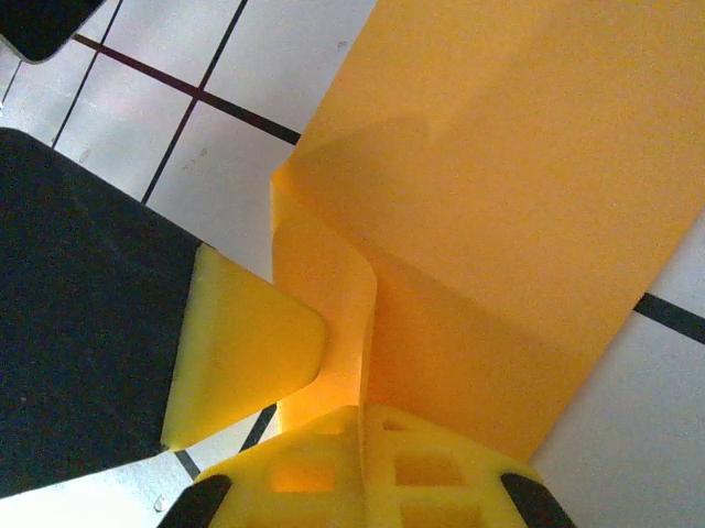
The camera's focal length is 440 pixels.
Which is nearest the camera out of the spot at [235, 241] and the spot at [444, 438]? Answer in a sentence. Pretty sure it's the spot at [444, 438].
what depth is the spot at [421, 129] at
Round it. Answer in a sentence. Its depth is about 11 centimetres.
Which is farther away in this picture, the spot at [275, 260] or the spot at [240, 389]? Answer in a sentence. The farther one is the spot at [275, 260].
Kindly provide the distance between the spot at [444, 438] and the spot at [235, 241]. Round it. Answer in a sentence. It comes to 9 centimetres.
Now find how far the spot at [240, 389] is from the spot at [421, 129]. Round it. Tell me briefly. Just about 8 centimetres.
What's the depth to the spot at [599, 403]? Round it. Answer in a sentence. That's 8 centimetres.
